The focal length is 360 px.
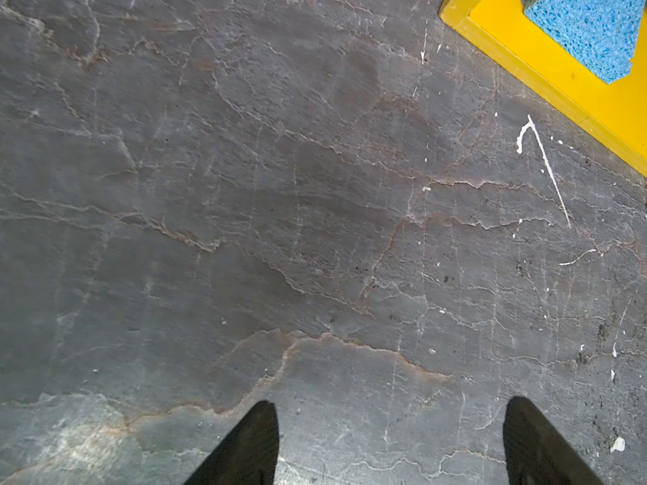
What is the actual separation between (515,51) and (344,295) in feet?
0.52

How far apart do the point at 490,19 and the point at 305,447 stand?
0.727 feet

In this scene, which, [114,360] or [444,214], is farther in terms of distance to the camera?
[444,214]

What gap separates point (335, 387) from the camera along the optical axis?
0.543 ft

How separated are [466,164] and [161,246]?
0.489ft

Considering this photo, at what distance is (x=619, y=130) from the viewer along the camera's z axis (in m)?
0.20

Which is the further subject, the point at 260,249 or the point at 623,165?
the point at 623,165

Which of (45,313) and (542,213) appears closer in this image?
(45,313)

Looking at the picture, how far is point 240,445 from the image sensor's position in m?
0.08

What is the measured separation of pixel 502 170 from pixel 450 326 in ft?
0.29

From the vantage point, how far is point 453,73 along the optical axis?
0.19 m

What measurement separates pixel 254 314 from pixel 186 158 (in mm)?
66

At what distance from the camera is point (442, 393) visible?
0.576 ft

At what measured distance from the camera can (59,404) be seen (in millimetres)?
147

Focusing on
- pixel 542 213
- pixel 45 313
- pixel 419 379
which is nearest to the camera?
pixel 45 313

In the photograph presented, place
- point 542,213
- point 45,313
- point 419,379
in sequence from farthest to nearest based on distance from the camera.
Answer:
point 542,213 → point 419,379 → point 45,313

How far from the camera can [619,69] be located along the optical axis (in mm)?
185

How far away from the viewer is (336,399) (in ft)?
0.54

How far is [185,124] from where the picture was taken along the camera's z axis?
0.524 ft

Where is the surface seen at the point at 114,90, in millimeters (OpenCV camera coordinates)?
(-79, -56, 155)

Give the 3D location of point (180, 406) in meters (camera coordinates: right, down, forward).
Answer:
(-0.052, 0.058, 0.154)

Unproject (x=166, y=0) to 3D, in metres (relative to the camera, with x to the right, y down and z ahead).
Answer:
(-0.064, -0.095, 0.161)

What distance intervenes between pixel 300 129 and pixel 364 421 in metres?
0.13
